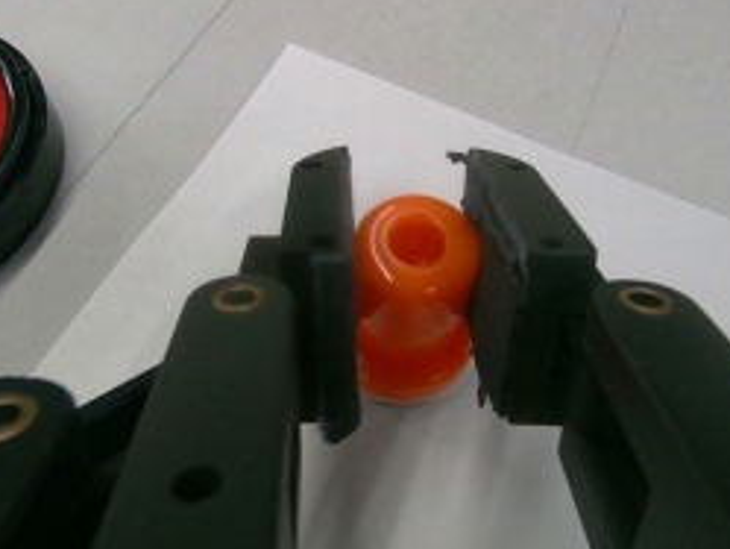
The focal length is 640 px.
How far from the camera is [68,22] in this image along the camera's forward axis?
15.3cm

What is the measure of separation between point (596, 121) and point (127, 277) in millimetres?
106

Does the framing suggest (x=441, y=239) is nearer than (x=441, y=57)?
Yes

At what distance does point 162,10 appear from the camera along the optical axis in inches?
6.14

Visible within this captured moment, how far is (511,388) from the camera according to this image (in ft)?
0.276

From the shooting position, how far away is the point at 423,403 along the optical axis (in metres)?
0.108

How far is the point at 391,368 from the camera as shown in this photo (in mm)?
102

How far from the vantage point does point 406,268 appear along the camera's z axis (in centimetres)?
9.4

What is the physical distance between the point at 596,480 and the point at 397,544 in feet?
0.125

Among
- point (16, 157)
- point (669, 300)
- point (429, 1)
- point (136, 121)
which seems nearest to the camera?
point (669, 300)

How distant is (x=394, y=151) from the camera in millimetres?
138

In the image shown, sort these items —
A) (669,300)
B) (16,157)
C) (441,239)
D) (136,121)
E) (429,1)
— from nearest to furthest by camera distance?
(669,300) < (441,239) < (16,157) < (136,121) < (429,1)

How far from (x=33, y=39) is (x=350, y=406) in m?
0.125

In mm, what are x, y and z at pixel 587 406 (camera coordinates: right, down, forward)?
(27, 16, 76)

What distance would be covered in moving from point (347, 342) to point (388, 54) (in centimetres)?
9.5

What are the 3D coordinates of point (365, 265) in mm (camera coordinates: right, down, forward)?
(0, -1, 94)

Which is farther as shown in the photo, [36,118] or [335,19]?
[335,19]

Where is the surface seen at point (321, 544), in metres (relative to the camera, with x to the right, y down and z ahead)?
(-0.007, 0.042, 0.099)

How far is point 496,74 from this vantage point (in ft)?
0.492

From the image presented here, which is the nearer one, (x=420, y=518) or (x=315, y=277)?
(x=315, y=277)

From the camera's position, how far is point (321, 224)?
82 mm

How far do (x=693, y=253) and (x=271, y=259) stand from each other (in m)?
0.090

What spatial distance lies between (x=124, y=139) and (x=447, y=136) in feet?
0.229
